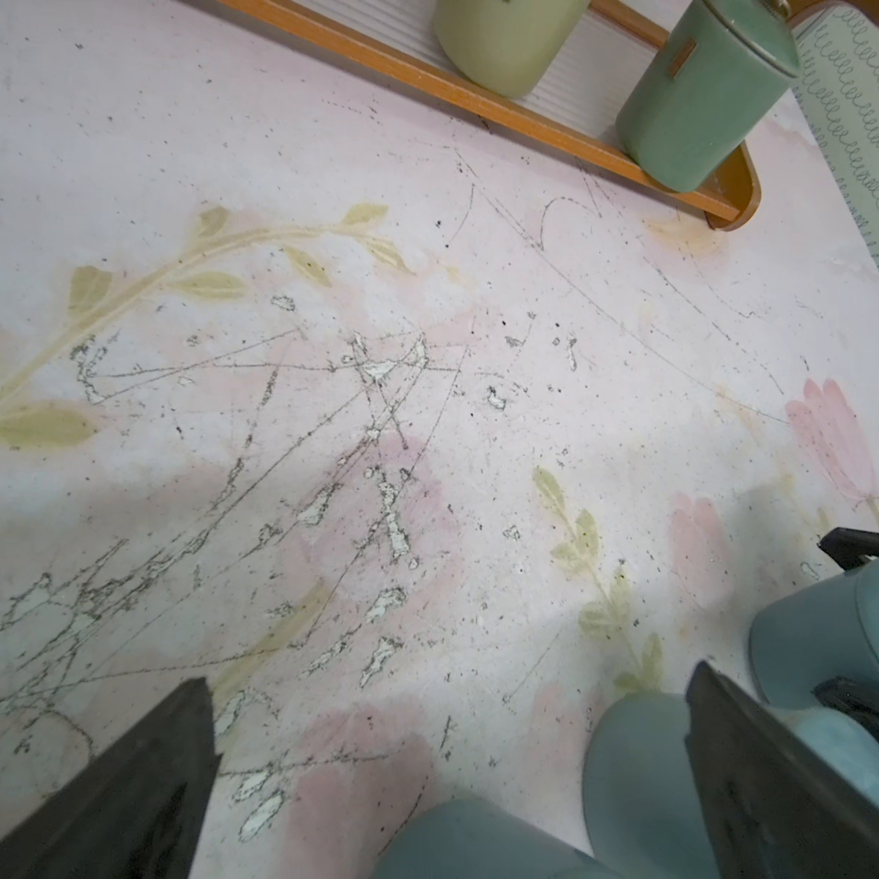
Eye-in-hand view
1. Which direction along each gripper axis, and how far, to get the fingertips on the green canister at (725, 65)? Give it in inches.
right: 6.3, up: 5.3 and forward: 11.2
